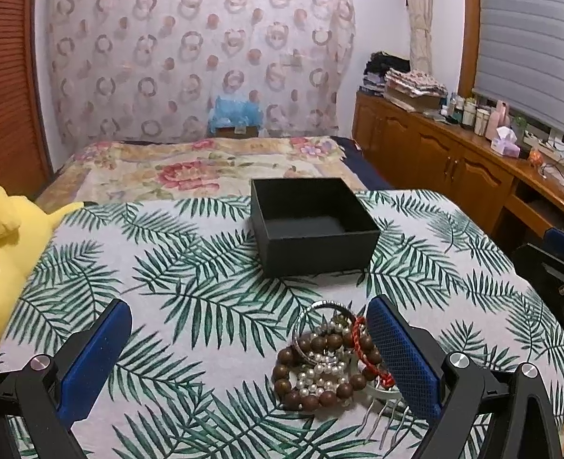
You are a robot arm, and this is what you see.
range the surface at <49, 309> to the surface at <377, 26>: 2.58 meters
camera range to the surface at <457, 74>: 1.56 meters
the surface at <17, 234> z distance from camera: 0.44 meters
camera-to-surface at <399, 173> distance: 1.84 meters
